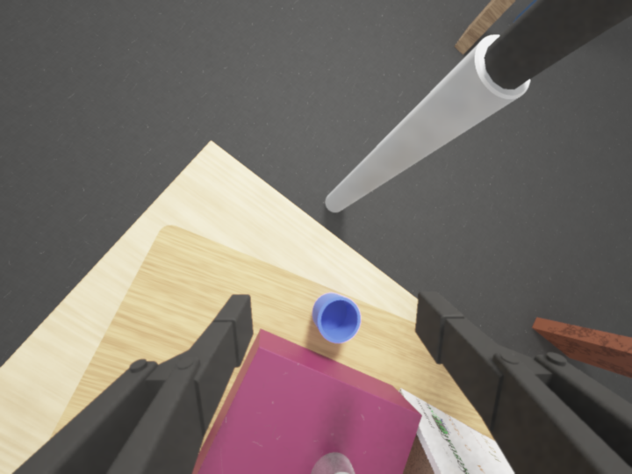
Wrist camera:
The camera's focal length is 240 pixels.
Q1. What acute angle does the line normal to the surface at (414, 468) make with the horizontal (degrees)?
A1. 0

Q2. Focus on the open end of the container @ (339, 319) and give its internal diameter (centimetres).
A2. 3.6

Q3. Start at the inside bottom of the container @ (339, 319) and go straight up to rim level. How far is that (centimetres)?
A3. 2.9

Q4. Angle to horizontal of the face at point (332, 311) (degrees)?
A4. 0

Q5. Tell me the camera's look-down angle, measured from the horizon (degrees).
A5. 77

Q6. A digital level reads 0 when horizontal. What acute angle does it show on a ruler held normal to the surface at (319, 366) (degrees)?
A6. 0

